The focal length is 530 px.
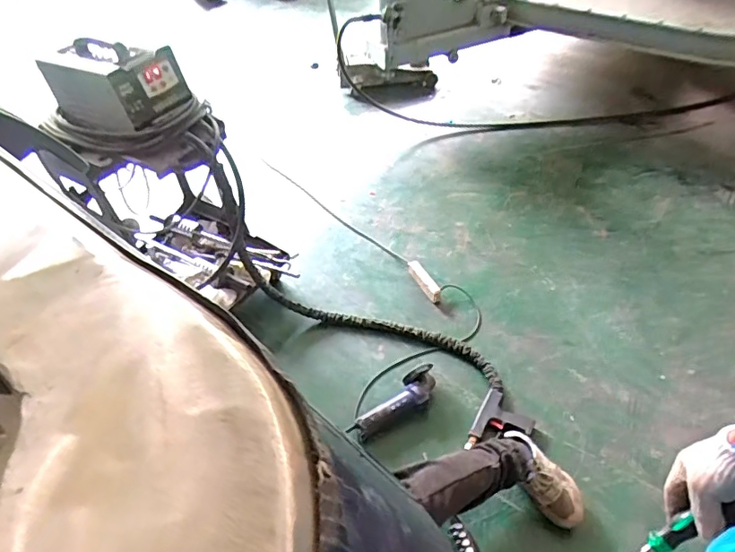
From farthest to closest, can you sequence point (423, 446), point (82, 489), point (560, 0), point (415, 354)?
point (560, 0) → point (415, 354) → point (423, 446) → point (82, 489)

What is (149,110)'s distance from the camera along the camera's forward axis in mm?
1320

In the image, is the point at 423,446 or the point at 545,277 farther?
the point at 545,277

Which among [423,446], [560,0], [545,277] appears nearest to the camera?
[423,446]

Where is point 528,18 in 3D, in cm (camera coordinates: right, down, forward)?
(70.1, -112.2, 228.8)

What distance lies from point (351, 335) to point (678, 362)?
1.027 meters

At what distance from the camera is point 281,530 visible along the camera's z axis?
0.340 feet

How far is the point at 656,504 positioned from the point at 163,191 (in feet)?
5.873

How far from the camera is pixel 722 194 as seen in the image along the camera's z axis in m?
2.173

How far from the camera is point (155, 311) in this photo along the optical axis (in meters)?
0.145

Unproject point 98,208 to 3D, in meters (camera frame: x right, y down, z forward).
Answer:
(-0.748, -0.188, 1.459)

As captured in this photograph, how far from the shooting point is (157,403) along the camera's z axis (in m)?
0.126

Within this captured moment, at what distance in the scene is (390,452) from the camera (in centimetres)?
150.5

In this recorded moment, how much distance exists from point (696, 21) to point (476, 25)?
84.0 cm

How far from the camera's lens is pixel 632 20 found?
2.045 meters

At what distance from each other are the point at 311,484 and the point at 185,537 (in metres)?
0.027

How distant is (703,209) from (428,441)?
1.518 metres

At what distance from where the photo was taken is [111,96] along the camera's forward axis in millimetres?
1254

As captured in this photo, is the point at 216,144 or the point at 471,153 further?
the point at 471,153

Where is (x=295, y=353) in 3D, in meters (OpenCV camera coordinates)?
(-0.234, 0.252, 1.708)

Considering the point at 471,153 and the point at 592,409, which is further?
the point at 471,153

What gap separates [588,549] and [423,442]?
19.08 inches

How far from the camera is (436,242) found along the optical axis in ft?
6.782
